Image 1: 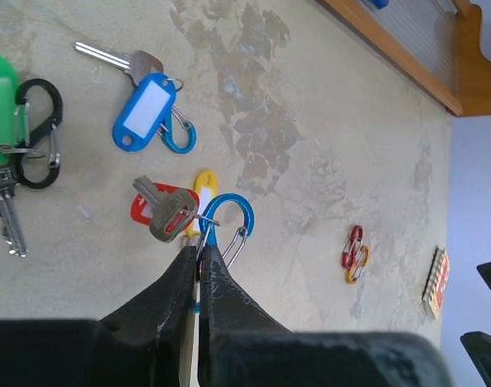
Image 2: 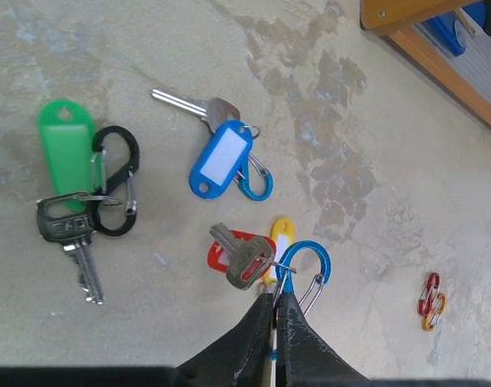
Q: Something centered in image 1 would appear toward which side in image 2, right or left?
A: right
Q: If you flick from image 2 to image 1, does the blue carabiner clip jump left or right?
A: left
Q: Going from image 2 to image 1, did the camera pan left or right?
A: right
